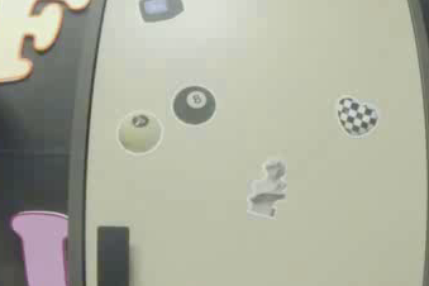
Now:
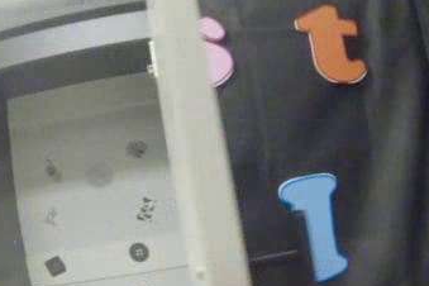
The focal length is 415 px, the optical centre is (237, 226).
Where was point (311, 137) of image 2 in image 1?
hidden
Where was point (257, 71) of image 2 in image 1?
hidden
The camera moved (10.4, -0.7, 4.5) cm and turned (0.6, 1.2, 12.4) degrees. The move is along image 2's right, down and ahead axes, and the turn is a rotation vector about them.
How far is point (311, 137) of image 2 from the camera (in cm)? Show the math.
In image 1: hidden, so can't triangulate
Depth by eye ≈ 91.6 cm
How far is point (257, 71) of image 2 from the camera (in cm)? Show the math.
In image 1: hidden, so can't triangulate
Depth by eye ≈ 90.0 cm
